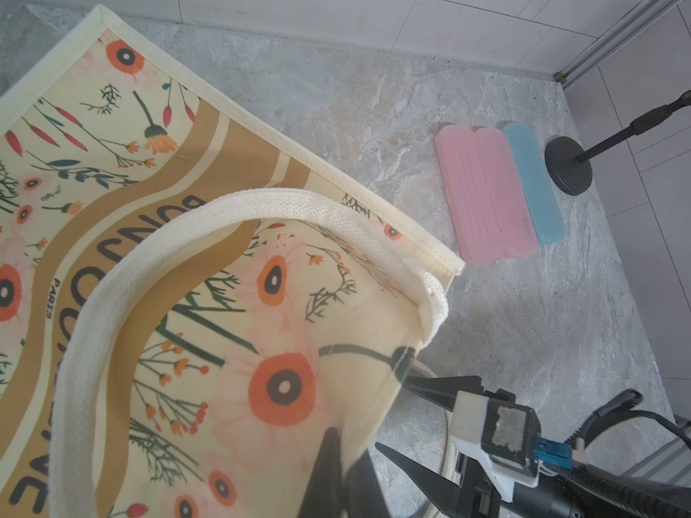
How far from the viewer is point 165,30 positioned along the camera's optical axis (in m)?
0.365

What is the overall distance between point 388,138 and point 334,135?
0.294ft

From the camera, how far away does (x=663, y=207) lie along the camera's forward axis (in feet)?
1.849

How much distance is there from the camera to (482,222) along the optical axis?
46.2cm

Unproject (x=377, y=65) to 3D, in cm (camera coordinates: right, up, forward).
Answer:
(5.1, 28.9, 47.6)

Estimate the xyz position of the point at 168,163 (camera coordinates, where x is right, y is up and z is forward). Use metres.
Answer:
(-0.164, 0.082, 0.271)

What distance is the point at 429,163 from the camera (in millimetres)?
468

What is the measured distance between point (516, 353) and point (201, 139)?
0.498 m

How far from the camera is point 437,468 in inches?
13.91

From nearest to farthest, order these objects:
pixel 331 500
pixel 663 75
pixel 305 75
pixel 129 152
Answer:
pixel 331 500, pixel 129 152, pixel 305 75, pixel 663 75

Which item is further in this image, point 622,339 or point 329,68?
point 622,339

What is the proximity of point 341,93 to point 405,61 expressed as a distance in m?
0.150

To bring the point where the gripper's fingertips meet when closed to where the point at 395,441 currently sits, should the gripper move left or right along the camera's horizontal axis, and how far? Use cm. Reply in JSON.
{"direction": "right", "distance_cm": 6.2}

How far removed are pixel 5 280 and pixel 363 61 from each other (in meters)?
0.489

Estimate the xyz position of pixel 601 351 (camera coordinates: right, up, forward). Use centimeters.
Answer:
(45.6, -15.5, 50.9)

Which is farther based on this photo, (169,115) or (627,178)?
(627,178)

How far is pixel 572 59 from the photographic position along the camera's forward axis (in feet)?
2.106

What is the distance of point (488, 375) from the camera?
412 mm

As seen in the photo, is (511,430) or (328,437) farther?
(511,430)

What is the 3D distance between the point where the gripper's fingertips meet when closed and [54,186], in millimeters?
305

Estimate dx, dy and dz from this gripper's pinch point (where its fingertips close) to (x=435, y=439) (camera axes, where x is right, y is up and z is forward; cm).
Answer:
(11.6, -16.2, 26.7)

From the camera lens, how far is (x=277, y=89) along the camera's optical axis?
40.2 centimetres

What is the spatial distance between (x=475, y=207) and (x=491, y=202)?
3.9 centimetres

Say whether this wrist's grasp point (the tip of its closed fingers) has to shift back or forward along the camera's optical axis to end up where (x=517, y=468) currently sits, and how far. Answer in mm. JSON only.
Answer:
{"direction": "forward", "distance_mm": 83}

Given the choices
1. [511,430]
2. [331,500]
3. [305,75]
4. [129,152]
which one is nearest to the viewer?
[331,500]

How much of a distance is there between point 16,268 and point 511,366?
0.563 m

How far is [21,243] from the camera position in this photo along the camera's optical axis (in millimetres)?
222
